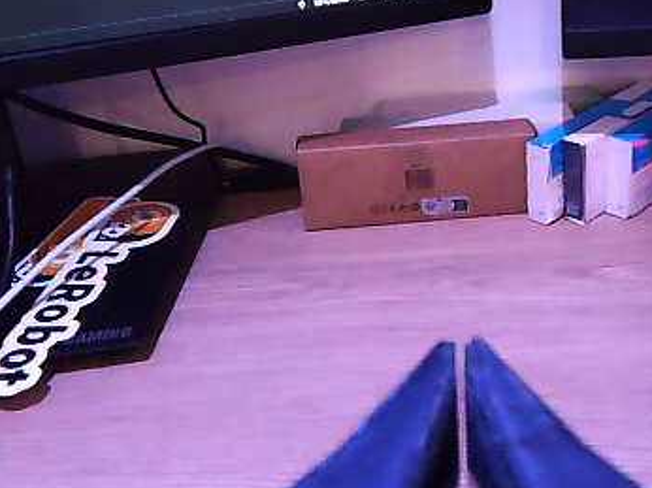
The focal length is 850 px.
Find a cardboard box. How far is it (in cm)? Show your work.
Location: (445, 170)
Edges: (301, 183), (525, 165)
Span in pixels = √((525 - 301)² + (183 - 165)²) = 225 px
Actual span ≈ 13.7 cm
Distance = focal length × actual span / span in pixels = 850 × 13.7 / 225 = 51.8 cm
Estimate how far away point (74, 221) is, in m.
0.511
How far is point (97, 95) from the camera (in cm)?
57.4
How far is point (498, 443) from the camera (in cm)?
9.4
